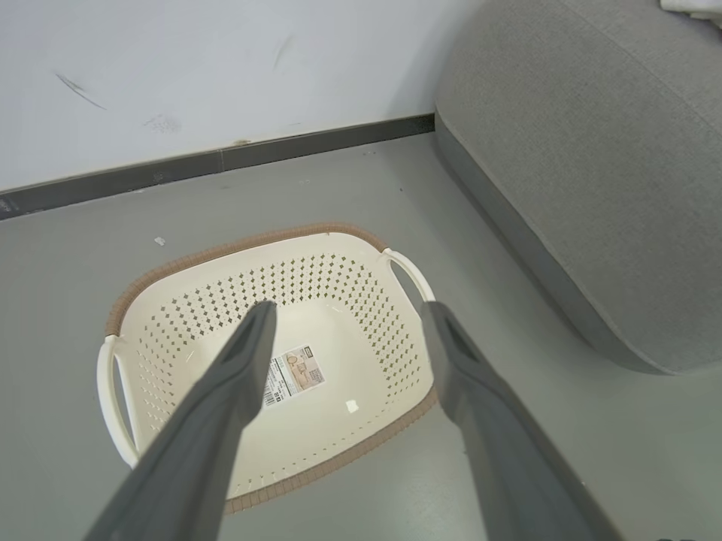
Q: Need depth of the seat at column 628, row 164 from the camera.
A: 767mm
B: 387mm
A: B
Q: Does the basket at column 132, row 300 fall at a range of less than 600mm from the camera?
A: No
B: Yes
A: B
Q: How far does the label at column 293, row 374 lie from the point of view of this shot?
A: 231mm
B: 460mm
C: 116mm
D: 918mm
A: B
